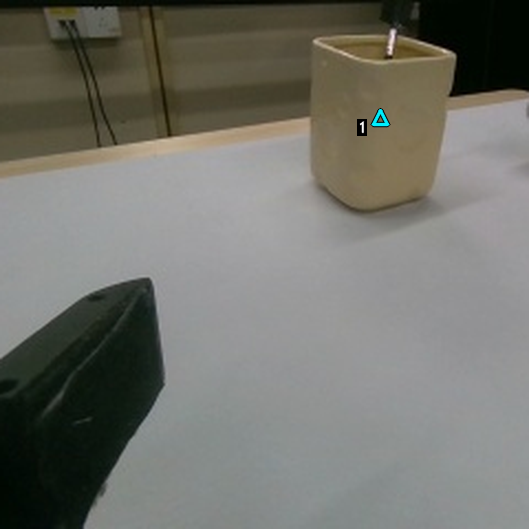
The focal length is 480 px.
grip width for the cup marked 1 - 0.095 metres
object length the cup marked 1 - 0.136 metres
